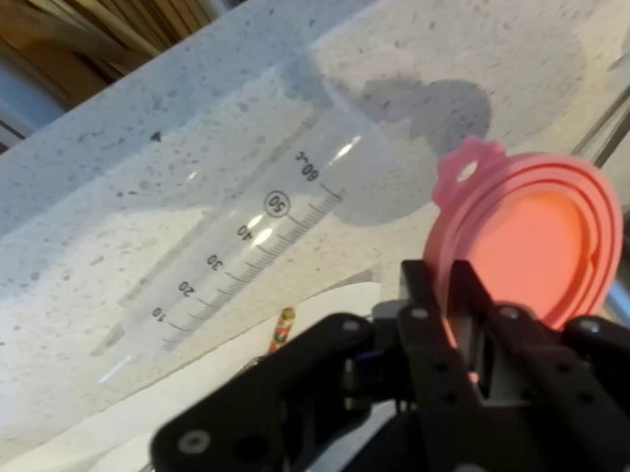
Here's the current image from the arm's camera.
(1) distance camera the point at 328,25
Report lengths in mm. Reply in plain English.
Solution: Measured from the camera, the point at 328,25 is 165 millimetres away.
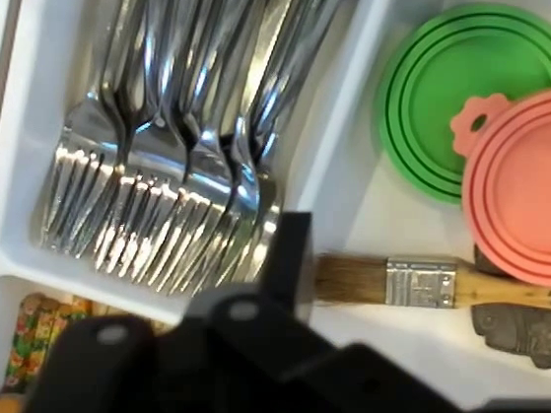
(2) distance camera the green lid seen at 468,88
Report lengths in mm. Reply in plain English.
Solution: Measured from the camera, the green lid seen at 468,88 is 294 millimetres away.
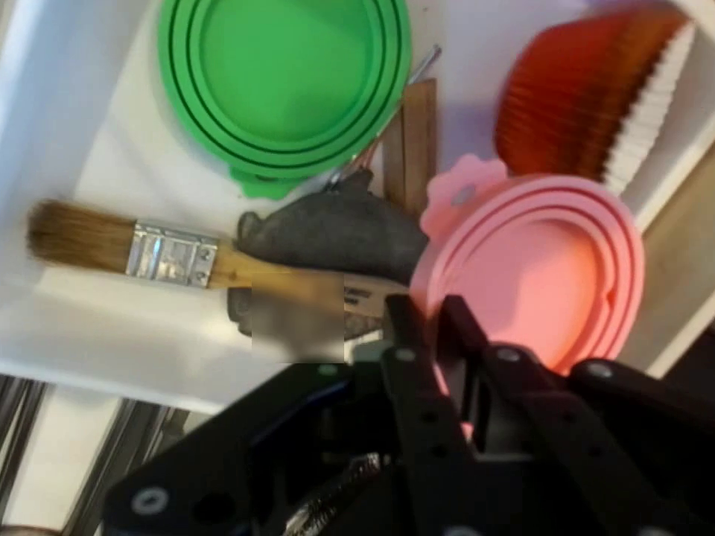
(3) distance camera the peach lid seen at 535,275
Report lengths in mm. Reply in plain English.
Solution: Measured from the camera, the peach lid seen at 535,275 is 179 millimetres away.
